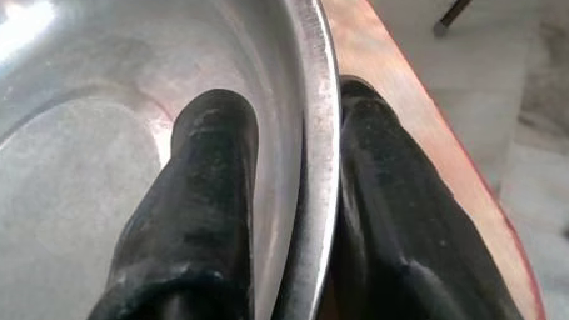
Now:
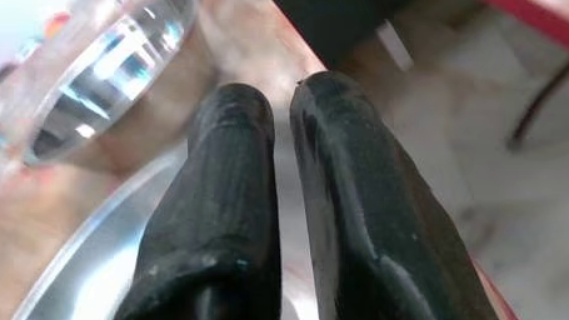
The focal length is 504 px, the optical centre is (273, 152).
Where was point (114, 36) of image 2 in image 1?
out of view
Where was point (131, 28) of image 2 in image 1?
out of view
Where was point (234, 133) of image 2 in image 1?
on the gripper
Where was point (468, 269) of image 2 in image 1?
on the gripper
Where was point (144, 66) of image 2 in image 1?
out of view
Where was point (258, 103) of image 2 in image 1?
on the gripper
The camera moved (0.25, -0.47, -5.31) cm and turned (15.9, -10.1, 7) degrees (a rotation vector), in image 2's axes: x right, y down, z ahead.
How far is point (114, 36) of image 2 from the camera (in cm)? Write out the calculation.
Match in image 1: out of view, so can't triangulate
Estimated depth ≈ 32.6 cm
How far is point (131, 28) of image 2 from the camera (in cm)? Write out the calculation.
Match in image 1: out of view, so can't triangulate
Estimated depth ≈ 31.8 cm
